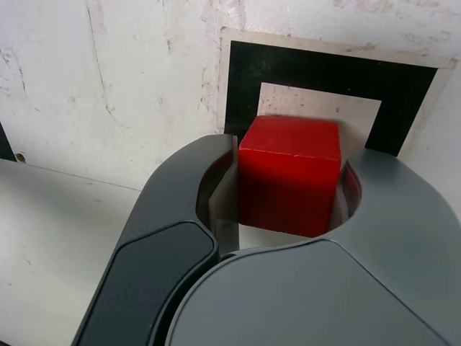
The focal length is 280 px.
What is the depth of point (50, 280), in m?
0.311
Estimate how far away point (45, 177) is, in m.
0.226
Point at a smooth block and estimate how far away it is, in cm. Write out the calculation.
Pixel: (289, 155)
Endpoints: (238, 169), (337, 181)
Size in pixels = √((337 - 238)² + (181 - 169)²) = 100 px
Physical size ≈ 3.8 cm
Depth = focal length · physical size / size in pixels = 280 · 3.8 / 100 = 10.6 cm
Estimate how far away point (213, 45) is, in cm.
14.3
